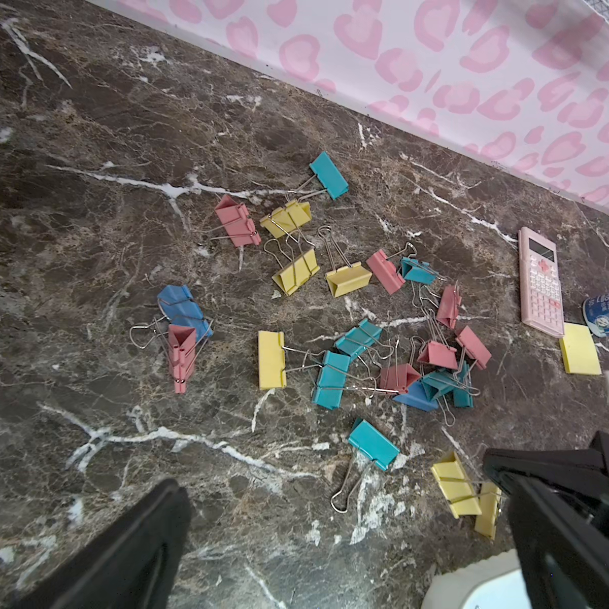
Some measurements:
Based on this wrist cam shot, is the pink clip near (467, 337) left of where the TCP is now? No
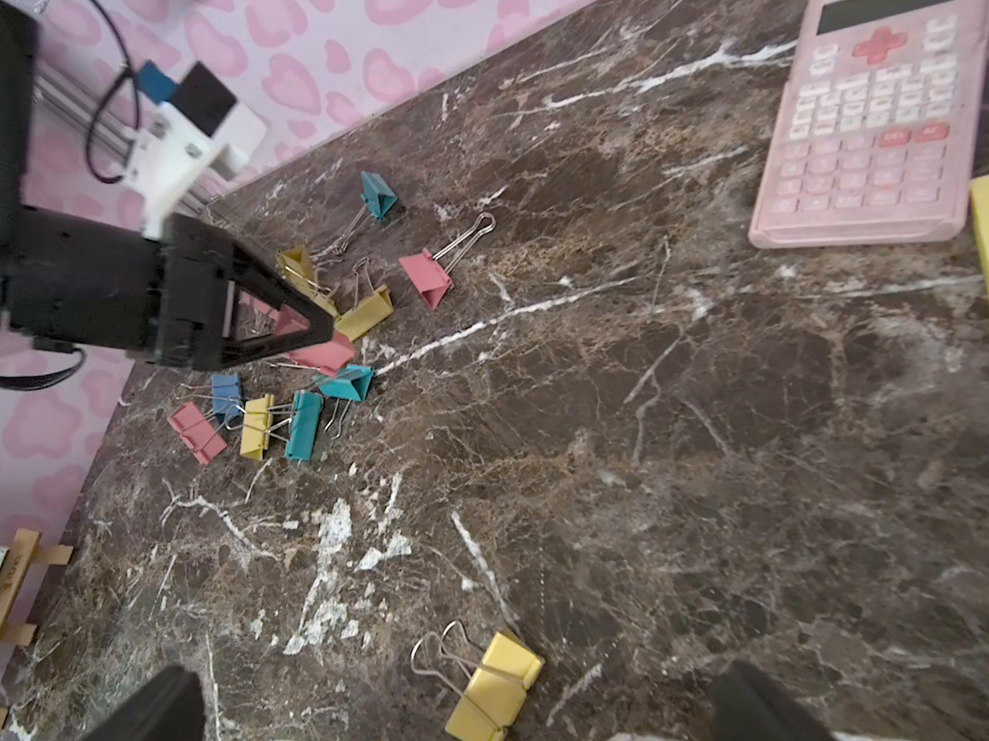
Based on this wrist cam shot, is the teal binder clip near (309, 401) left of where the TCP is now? Yes
